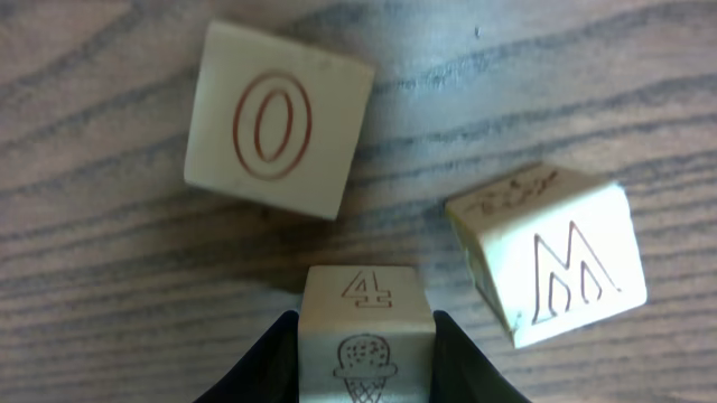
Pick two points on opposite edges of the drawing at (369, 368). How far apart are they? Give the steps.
Physical size: about 1.3 cm
Edge pixels: (337, 368), (397, 368)
Apparent size = 397 - 337 = 60 px
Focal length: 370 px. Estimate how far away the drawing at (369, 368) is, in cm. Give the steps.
Depth = focal length * physical size / apparent size = 370 * 1.3 / 60 = 8.0 cm
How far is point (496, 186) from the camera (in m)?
0.098
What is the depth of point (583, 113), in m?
0.097
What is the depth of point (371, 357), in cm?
8.0
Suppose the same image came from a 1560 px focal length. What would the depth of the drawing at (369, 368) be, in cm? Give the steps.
Depth = focal length * physical size / apparent size = 1560 * 1.3 / 60 = 33.8 cm
